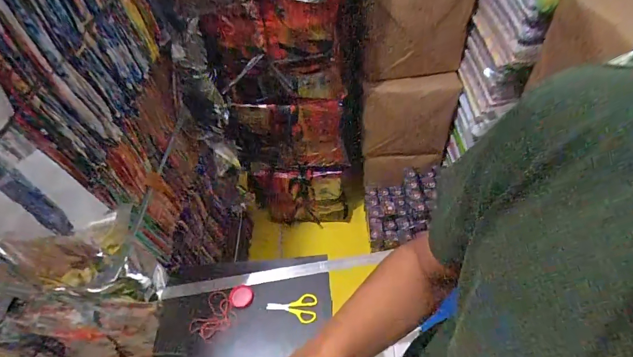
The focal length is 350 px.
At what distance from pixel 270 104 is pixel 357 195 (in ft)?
2.374

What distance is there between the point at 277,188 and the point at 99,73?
88.8 centimetres

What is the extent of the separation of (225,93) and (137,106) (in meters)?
0.388

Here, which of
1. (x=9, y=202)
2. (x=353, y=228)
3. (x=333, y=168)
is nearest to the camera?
(x=9, y=202)

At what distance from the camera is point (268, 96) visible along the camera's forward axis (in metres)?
1.117

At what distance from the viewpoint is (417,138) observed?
5.029 feet

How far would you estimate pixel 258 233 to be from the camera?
1.744 m

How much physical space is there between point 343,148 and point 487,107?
537mm

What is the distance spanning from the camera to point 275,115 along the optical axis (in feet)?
3.990

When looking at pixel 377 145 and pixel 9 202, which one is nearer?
pixel 9 202

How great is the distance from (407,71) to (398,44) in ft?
0.677

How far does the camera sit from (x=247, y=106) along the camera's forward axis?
1239 millimetres

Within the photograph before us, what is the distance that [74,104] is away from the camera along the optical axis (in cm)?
64.7

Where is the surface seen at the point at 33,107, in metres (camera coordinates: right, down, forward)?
(-0.449, -0.112, 0.559)

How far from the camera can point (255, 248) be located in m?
1.800

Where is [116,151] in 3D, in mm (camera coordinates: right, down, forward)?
(-427, -58, 755)

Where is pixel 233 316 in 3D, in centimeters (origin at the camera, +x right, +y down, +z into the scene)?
(-18.8, 31.2, 79.8)

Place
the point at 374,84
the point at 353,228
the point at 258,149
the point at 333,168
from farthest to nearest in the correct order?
the point at 353,228, the point at 333,168, the point at 258,149, the point at 374,84

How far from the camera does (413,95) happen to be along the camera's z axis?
1.331 meters

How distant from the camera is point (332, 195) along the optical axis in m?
1.622

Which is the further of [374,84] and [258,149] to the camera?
[258,149]

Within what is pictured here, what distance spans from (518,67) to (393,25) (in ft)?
1.320
